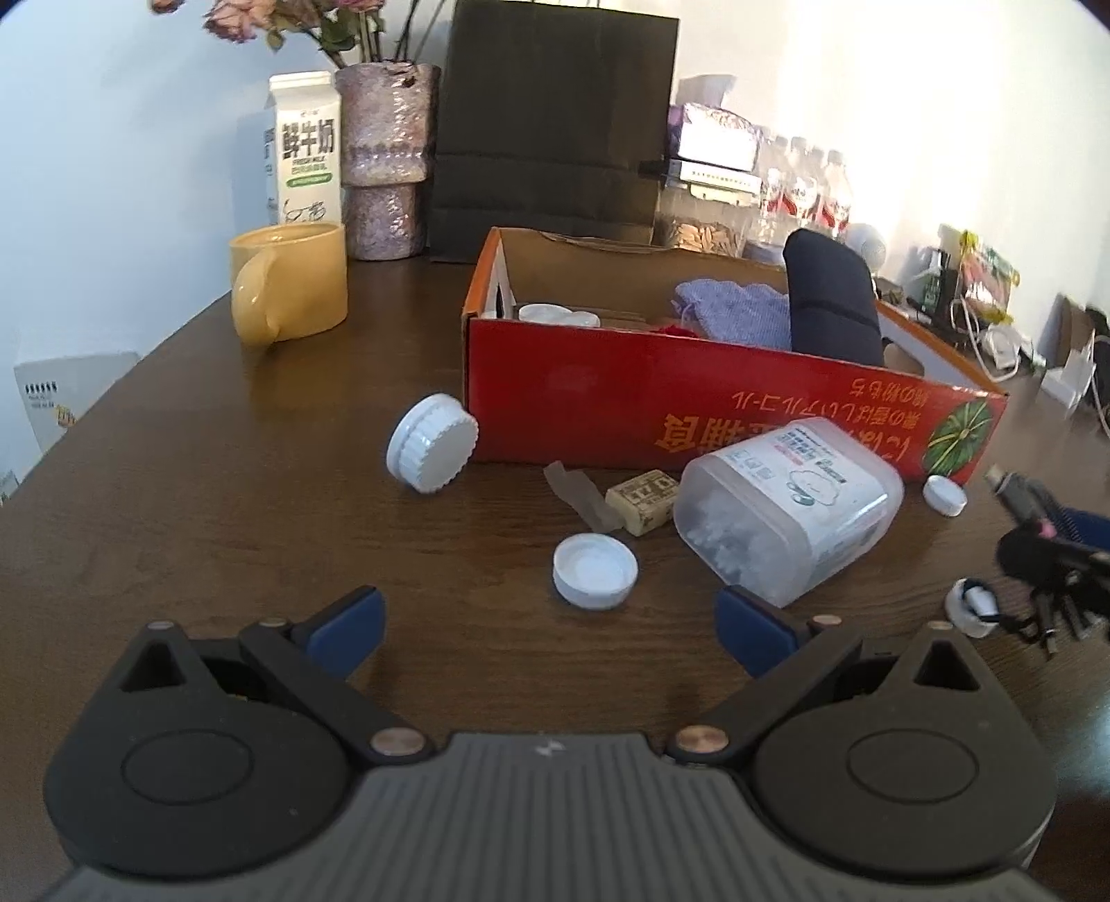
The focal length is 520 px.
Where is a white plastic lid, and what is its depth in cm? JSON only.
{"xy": [942, 492], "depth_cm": 24.4}
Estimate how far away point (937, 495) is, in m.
0.244
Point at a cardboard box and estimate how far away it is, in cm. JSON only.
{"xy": [615, 396], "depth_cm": 21.9}
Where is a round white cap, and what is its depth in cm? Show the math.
Pixel: (595, 568)
Opposite edges: (553, 571), (637, 571)
Apparent size = 637 − 553 = 84 px
Real size ≈ 3.0 cm
Depth = focal length × real size / apparent size = 520 × 3.0 / 84 = 18.6 cm
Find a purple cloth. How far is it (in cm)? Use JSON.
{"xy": [737, 314], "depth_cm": 30.8}
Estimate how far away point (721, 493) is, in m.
0.183
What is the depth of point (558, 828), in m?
0.044
